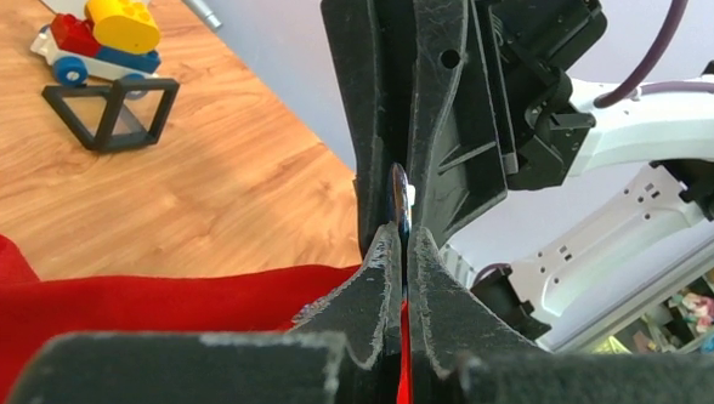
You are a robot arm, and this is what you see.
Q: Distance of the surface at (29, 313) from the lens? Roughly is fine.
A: 31 cm
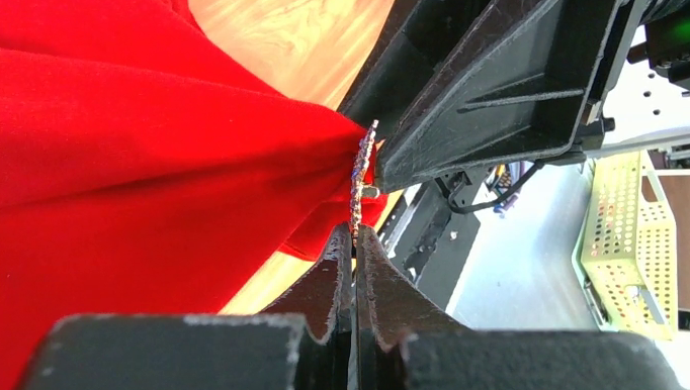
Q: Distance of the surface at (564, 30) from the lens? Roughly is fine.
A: 14 cm
